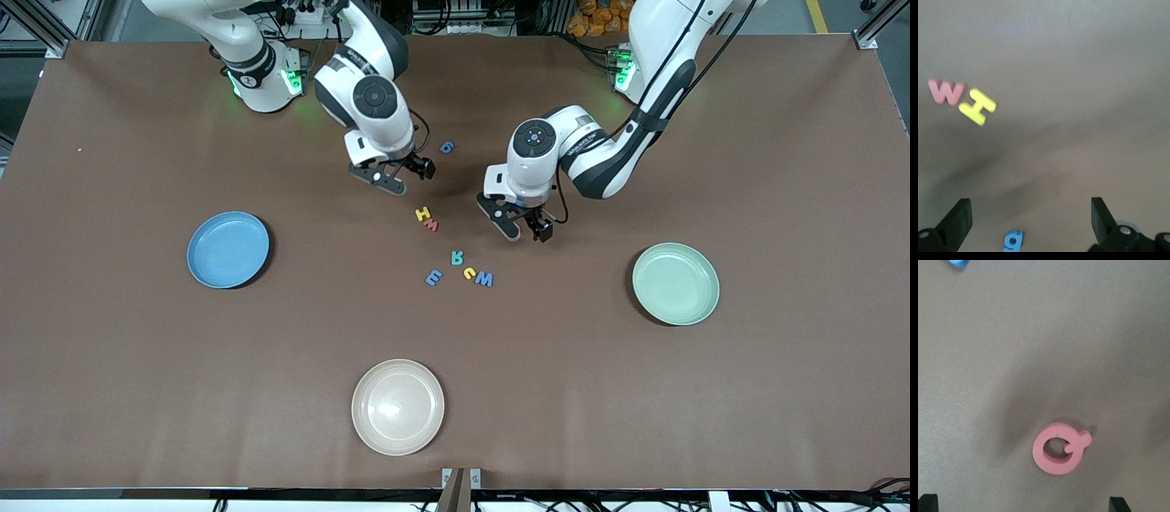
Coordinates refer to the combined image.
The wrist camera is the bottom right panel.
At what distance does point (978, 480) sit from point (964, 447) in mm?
25

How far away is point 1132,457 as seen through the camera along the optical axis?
7.42 inches

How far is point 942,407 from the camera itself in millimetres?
189

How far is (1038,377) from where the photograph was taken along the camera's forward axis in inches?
7.23

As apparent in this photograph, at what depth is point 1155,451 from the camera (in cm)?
18.7

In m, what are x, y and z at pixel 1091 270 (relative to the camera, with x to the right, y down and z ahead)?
(0.028, -0.067, 0.174)

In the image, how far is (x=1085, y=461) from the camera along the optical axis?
19.0 cm

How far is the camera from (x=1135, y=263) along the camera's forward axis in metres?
0.17

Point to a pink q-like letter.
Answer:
(1058,449)

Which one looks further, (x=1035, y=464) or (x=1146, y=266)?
(x=1035, y=464)

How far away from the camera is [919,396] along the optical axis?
0.619 ft

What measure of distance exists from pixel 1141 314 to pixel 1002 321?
0.275 feet

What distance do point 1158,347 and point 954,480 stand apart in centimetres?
16.0

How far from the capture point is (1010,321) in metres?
0.18

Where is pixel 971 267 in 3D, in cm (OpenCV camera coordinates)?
(-4.3, -7.0, 17.6)

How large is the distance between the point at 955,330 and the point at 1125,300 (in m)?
0.10
